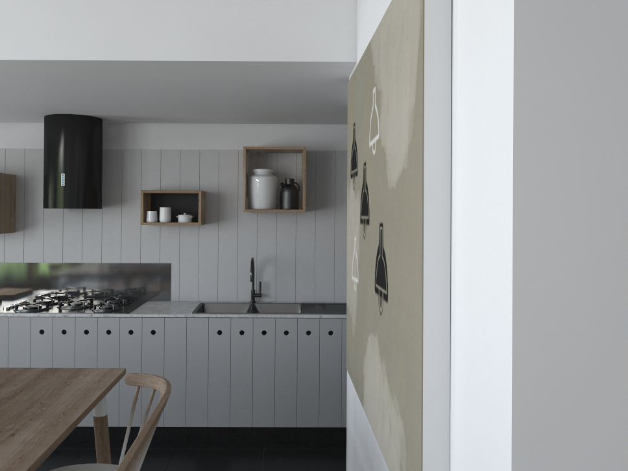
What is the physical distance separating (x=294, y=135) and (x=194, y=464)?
2462mm

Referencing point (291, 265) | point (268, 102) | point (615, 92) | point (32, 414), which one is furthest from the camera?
point (291, 265)

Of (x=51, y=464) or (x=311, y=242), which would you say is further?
(x=311, y=242)

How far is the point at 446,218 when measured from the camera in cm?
117

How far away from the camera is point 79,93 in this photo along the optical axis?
3.27m

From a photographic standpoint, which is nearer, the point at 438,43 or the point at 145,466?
the point at 438,43

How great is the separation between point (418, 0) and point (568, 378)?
0.78 metres

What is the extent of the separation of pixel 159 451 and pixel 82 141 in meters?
2.22

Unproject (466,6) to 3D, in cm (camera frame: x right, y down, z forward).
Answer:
(28, -43, 107)

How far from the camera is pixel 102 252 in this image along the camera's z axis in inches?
175

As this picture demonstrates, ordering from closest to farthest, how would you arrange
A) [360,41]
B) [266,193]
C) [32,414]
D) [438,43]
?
[438,43] → [32,414] → [360,41] → [266,193]

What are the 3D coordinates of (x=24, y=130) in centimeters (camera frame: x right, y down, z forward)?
(-228, -82, 437)

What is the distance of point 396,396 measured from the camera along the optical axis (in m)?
1.44

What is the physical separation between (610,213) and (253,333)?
3.28m

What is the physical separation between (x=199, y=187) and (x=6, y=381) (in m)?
2.35

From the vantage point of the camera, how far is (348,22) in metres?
2.59

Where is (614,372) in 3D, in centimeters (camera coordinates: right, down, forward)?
(44, 20, 89)

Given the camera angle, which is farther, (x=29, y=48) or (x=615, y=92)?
(x=29, y=48)

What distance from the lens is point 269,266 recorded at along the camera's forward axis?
452 cm

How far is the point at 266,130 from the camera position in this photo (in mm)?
4478

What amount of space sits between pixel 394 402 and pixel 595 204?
77 centimetres

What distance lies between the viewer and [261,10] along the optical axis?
8.41 feet

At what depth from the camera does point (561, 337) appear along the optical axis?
34.6 inches
